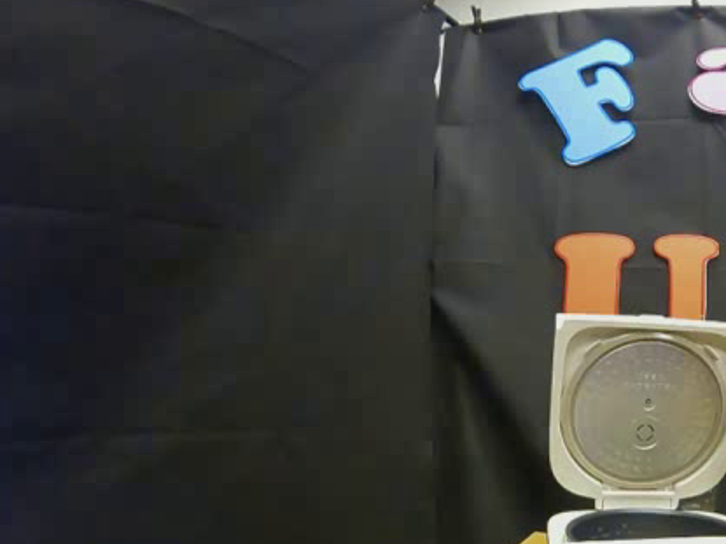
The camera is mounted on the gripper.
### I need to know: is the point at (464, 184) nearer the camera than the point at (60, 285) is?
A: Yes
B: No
B

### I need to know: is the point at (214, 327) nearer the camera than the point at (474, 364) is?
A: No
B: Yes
B

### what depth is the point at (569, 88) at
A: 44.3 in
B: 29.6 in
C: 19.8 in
A

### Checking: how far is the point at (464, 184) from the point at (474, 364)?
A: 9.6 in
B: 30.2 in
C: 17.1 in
C

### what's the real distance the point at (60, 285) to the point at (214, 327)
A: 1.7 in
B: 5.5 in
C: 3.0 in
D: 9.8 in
D

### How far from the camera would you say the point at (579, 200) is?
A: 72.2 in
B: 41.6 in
B

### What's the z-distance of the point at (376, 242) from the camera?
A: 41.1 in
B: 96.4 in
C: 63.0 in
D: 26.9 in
A

